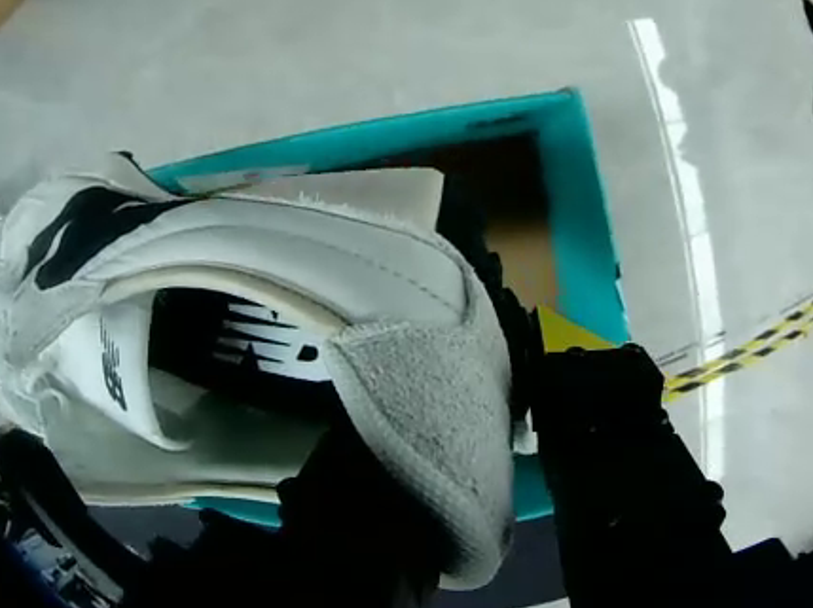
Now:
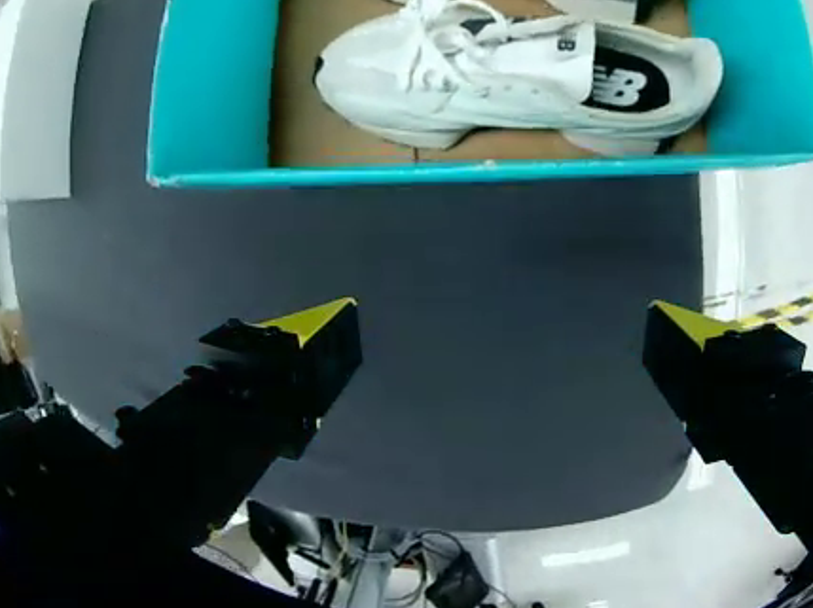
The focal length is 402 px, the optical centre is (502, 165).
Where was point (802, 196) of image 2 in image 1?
[755, 236]
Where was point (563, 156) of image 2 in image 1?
hidden
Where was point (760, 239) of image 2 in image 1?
[715, 289]
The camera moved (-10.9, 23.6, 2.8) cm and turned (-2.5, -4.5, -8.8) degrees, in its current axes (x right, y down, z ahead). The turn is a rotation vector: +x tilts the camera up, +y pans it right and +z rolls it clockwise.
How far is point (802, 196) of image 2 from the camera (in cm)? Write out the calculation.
Same point in image 1: (755, 236)
Lens distortion: too large to triangulate
Depth by eye: about 112.8 cm
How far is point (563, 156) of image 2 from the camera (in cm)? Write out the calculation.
Same point in image 1: hidden, so can't triangulate
Depth by eye: about 32.2 cm
